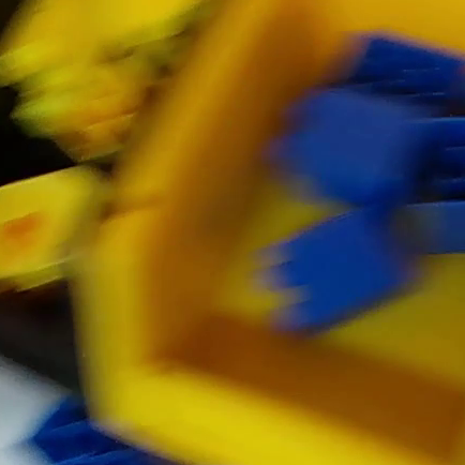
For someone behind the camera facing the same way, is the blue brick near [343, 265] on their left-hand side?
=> no
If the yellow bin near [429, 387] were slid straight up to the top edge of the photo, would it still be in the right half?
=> yes
